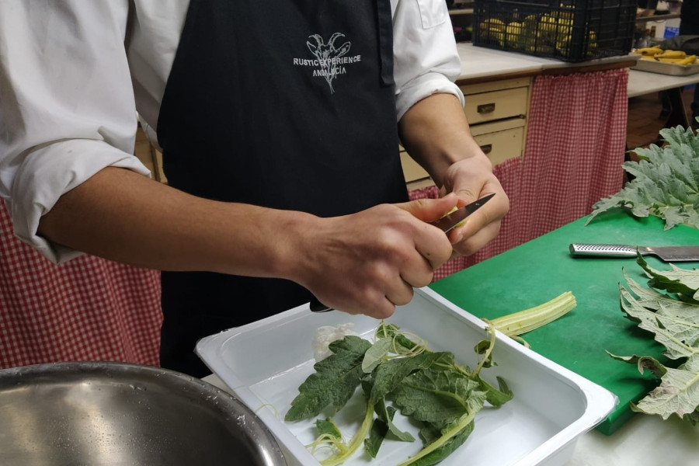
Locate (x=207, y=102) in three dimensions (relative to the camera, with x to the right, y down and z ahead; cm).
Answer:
(-23, -21, 93)

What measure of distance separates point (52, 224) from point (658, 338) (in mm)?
870

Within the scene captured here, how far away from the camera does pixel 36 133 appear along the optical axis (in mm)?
711

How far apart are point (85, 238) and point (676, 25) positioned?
308 inches

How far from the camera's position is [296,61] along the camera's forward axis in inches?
38.3

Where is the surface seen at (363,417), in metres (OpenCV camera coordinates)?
(0.02, 0.25, 0.78)

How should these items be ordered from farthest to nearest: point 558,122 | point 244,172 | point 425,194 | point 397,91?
point 558,122 > point 425,194 > point 397,91 > point 244,172

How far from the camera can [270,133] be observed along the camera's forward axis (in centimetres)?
98

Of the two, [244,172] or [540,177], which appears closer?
[244,172]

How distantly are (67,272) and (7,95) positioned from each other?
111 centimetres

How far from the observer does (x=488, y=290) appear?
1101 mm

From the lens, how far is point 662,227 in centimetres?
132

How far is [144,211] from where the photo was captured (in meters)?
0.72

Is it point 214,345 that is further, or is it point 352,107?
point 352,107

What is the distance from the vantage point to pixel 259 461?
48cm

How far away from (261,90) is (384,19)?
286mm

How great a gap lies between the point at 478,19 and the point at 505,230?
1171mm

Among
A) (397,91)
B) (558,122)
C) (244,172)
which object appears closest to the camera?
(244,172)

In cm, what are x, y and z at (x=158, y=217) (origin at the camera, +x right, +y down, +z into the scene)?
(-24, -2, 72)

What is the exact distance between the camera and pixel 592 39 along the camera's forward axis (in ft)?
8.62

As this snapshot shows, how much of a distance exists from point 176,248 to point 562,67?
93.3 inches

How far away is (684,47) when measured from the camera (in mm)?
3609

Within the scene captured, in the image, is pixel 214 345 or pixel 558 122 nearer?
pixel 214 345
